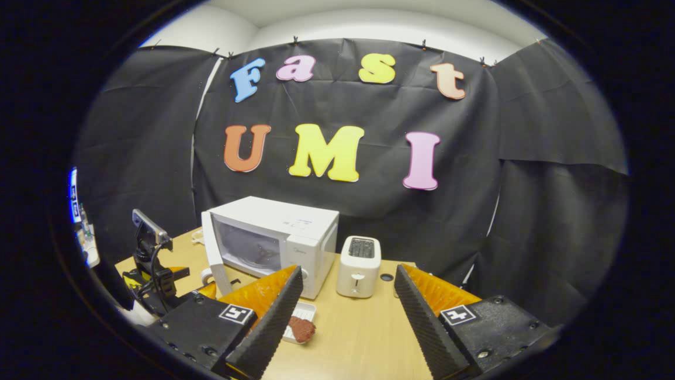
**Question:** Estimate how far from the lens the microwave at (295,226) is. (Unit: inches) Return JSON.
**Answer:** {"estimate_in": 20.9}

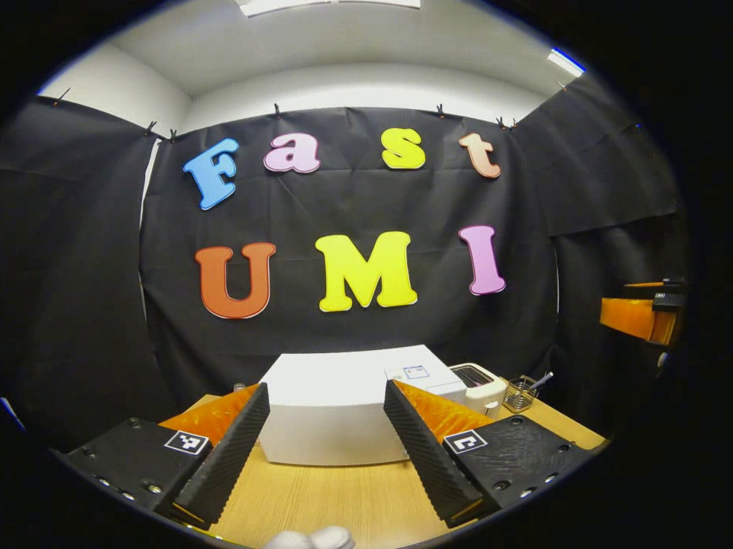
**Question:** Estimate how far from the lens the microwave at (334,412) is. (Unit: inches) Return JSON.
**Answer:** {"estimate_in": 13.0}

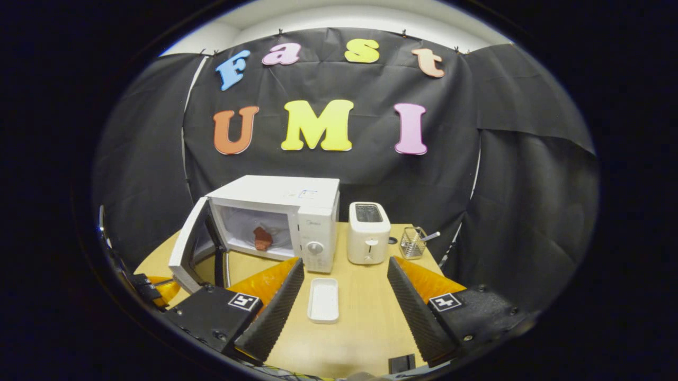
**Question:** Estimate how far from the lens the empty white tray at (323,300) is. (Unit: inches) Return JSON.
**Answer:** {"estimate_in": 13.9}

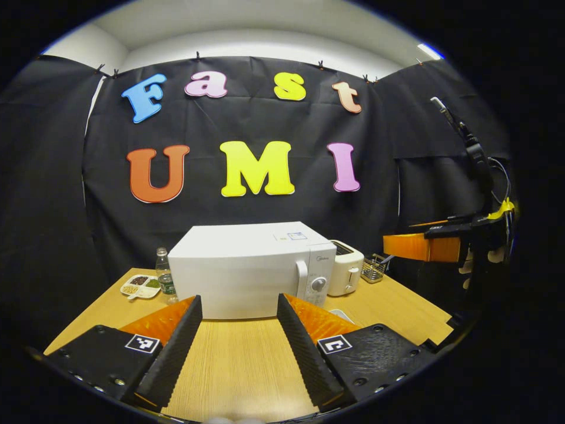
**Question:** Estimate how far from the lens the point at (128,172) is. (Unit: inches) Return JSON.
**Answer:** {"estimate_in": 24.1}

